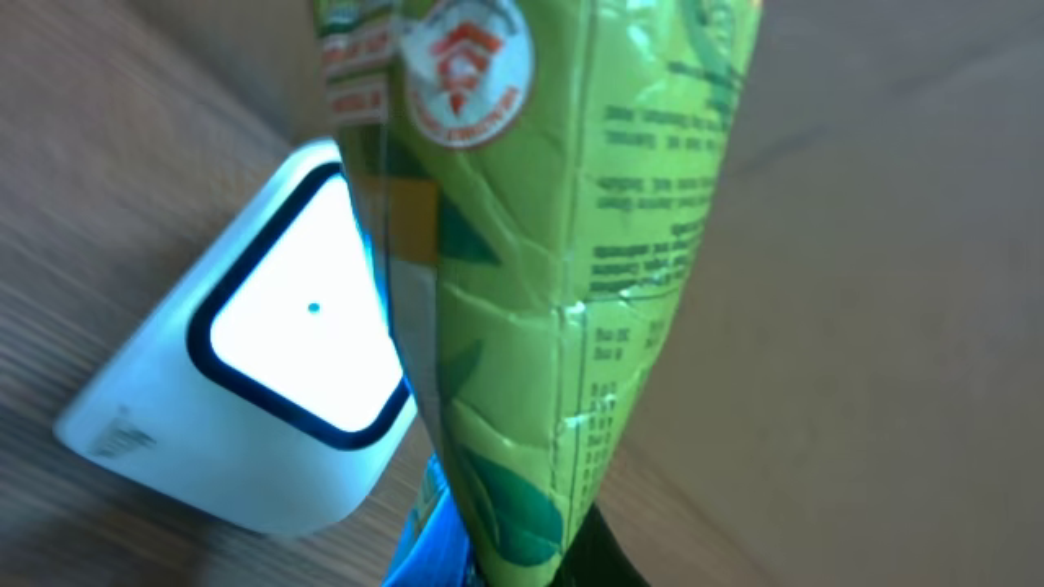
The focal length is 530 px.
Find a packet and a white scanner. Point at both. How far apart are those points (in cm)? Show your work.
Packet: pixel (534, 113), depth ≈ 5.3 cm
White scanner: pixel (248, 410), depth ≈ 16.5 cm
Gap in the image plane ≈ 10.2 cm
Depth gap = 16.5 - 5.3 = 11.2 cm
Straight-line distance = sqrt(gap in the image plane^2 + depth gap^2) = sqrt(10.2^2 + 11.2^2) = 15.1 cm
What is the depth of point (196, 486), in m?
0.179
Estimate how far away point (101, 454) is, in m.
0.170
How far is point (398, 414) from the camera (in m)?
0.195
